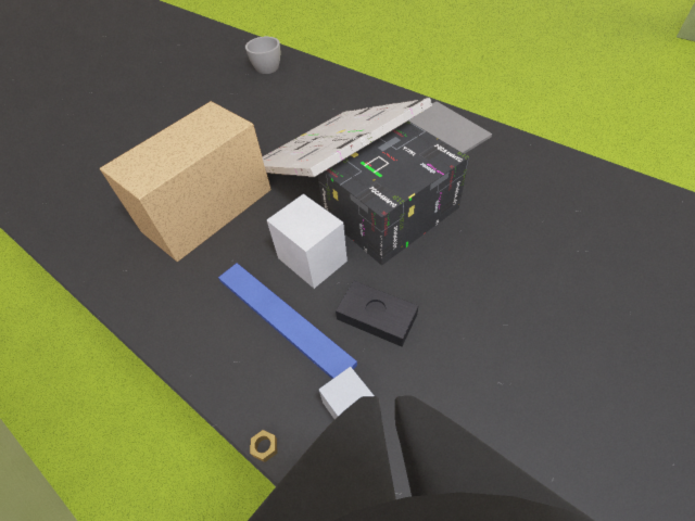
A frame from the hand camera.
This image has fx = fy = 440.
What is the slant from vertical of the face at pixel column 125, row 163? 90°
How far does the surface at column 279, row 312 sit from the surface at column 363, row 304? 8.1 cm
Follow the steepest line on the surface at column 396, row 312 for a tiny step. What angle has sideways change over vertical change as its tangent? 90°
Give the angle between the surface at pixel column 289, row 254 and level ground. 90°
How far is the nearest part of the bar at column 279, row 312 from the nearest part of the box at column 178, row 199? 5.8 cm
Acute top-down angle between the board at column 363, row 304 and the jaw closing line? 27°
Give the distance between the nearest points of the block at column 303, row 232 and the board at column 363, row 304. 3.1 cm
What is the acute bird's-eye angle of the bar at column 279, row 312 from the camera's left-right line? 42°
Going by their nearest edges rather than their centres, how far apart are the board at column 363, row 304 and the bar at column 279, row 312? 2.2 cm
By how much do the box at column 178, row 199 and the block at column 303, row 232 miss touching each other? 8.4 cm
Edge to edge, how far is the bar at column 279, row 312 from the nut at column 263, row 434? 6.7 cm
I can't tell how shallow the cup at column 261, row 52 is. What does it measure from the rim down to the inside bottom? 3.2 cm
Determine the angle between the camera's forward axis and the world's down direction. 37°
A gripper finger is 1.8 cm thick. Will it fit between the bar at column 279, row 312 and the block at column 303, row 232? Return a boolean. true
